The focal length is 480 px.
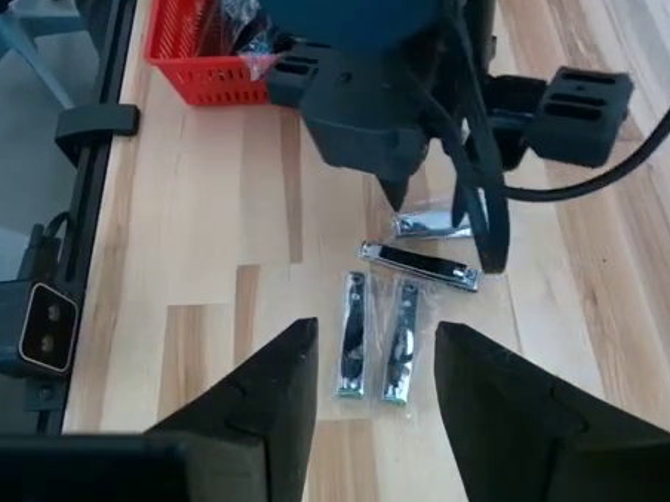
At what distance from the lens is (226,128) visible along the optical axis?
0.367 m

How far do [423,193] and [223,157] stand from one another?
0.149 meters

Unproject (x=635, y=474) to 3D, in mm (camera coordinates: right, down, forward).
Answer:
(29, 21, 46)

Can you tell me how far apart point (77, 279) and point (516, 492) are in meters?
0.314

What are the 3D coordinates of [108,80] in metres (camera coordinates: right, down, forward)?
(-0.184, -0.139, 0.389)

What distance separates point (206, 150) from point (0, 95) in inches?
59.10

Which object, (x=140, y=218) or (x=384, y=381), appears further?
(x=140, y=218)

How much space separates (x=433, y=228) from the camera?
32.7 centimetres

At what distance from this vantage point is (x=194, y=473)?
1.46 inches

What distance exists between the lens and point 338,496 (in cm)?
26.1

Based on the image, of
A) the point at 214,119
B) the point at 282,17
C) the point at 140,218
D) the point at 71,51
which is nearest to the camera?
the point at 282,17

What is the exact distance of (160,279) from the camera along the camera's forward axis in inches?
12.39

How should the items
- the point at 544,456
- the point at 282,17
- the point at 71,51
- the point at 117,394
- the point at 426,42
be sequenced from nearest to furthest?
the point at 544,456, the point at 282,17, the point at 426,42, the point at 117,394, the point at 71,51

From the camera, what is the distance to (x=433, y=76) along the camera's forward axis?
0.181 m

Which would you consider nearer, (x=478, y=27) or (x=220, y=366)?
(x=478, y=27)

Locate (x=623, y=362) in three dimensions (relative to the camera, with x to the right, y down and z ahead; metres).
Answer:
(0.176, 0.068, 0.292)

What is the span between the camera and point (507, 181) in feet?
1.143

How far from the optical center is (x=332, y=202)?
13.37 inches

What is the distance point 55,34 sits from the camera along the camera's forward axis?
1.532 m

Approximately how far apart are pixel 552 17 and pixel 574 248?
225 millimetres

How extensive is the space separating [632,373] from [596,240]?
0.090 meters

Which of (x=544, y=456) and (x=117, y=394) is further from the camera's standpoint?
(x=117, y=394)

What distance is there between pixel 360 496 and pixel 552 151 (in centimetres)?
20.1
